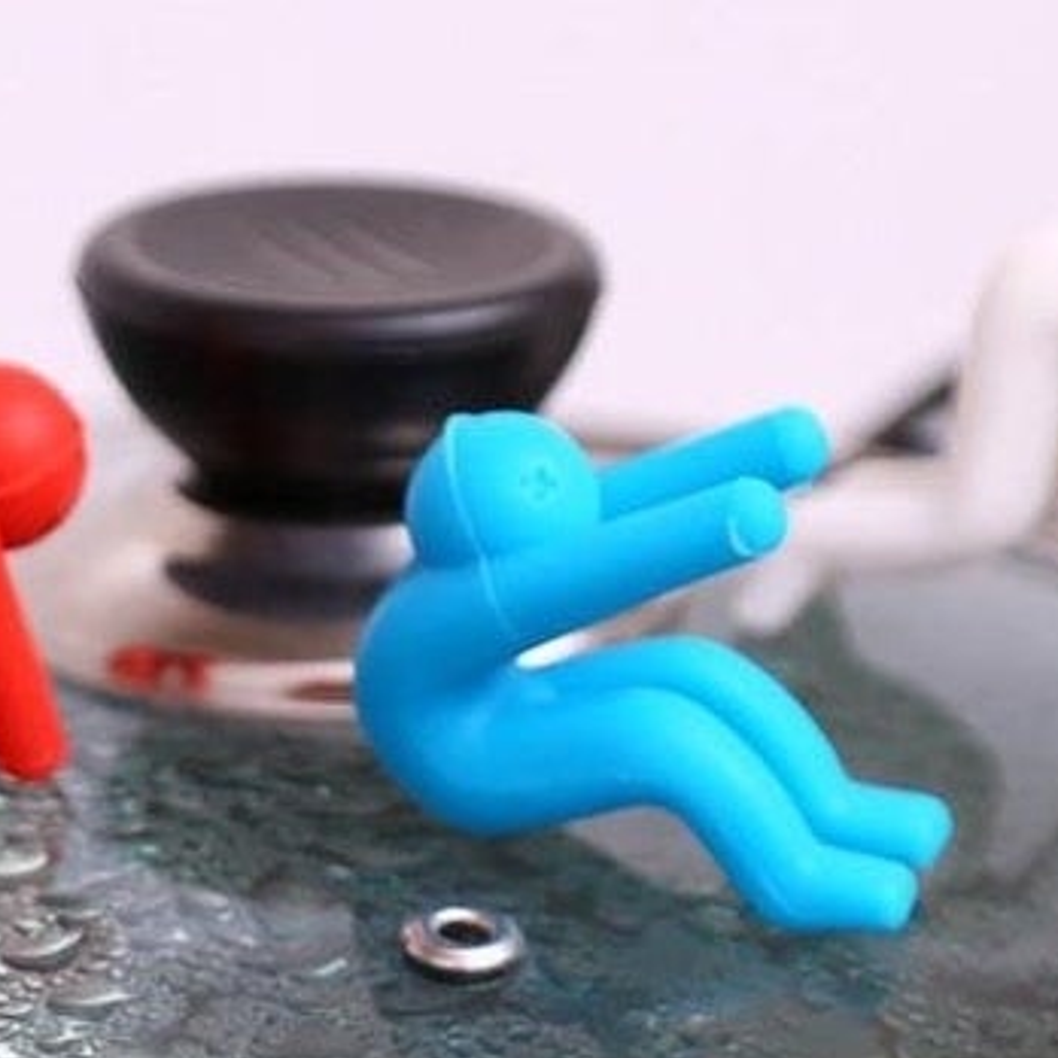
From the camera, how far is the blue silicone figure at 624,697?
roughly 55.1 cm

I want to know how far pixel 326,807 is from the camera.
roughly 58.1 cm

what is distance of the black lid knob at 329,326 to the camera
roughly 58.7 cm

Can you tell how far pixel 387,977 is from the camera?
roughly 55.1 cm

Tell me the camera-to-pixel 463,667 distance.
roughly 55.5 cm

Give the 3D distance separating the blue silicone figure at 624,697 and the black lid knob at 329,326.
roughly 6.2 cm

